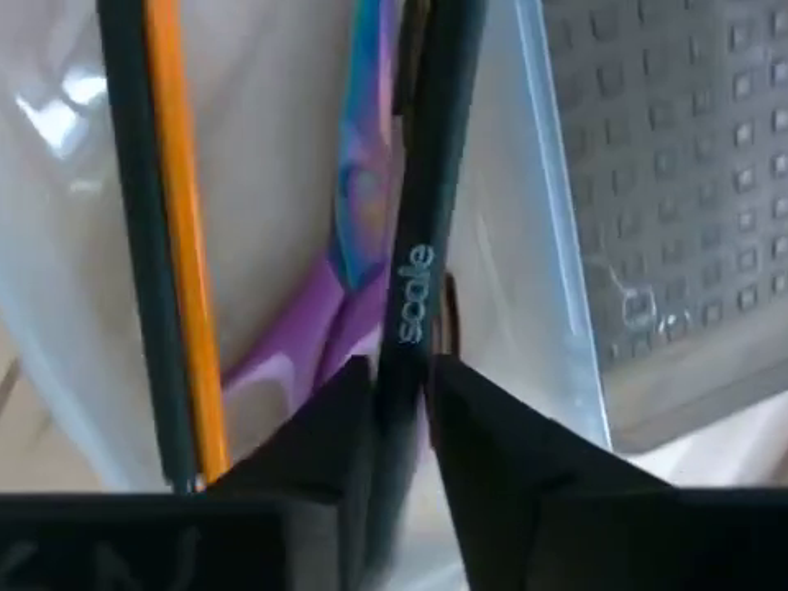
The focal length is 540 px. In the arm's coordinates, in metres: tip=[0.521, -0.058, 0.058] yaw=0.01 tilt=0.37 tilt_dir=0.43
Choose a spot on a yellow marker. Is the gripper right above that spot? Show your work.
Yellow marker: pixel (173, 105)
Going straight down, the gripper lands at: (336, 320)
Error right in the image ~ -0.043 m
Error up in the image ~ 0.060 m
Image right, in the arm's axes = (cos(yaw), sin(yaw)) = (cos(0.01), sin(0.01)) = (1.000, 0.010)
Image up, in the arm's axes = (-sin(yaw), cos(yaw)) = (-0.010, 1.000)
Move = error right * image right + error up * image up = -0.043 * (1.000, 0.010) + 0.060 * (-0.010, 1.000) = (-0.044, 0.060) m
New position = tip + move = (0.521, -0.058) + (-0.044, 0.060) = (0.477, 0.002) m
Length of the move = sqrt((-0.044)**2 + 0.060**2) = 0.074 m
Lined up (within 0.02 m)? 0.074 >= 0.02, so no
